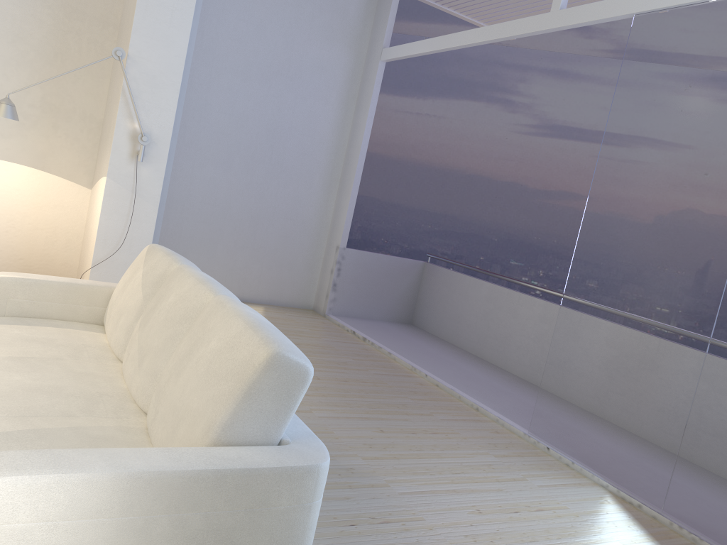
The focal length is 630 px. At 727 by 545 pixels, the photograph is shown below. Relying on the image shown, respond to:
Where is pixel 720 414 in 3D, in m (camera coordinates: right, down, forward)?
(1.75, 0.69, 3.08)

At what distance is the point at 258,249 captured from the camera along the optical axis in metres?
6.61

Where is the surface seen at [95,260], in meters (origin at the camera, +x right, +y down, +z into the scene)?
(-1.74, -0.08, 4.09)

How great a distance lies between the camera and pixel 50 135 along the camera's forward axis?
4450 mm

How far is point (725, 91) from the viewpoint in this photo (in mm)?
3280

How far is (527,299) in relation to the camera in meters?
5.80

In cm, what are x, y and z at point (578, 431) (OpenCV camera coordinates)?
(129, 96, 379)

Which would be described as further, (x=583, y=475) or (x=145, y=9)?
(x=145, y=9)

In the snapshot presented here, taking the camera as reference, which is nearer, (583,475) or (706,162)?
(706,162)

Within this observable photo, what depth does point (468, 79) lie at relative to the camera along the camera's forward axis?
31.3ft

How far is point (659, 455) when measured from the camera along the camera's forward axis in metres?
3.32

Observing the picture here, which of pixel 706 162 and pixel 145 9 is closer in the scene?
pixel 706 162

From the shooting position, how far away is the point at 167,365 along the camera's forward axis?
84.8 inches

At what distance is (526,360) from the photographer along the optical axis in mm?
5711

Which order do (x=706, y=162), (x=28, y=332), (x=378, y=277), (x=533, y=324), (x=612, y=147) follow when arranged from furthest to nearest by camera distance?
1. (x=378, y=277)
2. (x=533, y=324)
3. (x=612, y=147)
4. (x=706, y=162)
5. (x=28, y=332)

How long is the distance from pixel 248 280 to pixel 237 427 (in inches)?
198

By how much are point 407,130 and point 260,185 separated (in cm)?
407

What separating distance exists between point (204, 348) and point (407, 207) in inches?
322

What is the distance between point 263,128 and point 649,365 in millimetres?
4376

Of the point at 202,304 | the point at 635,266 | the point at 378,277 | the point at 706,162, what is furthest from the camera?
the point at 378,277

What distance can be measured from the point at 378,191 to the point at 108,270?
21.0 feet

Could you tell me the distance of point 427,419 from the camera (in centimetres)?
407

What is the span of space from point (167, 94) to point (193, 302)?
2309 mm
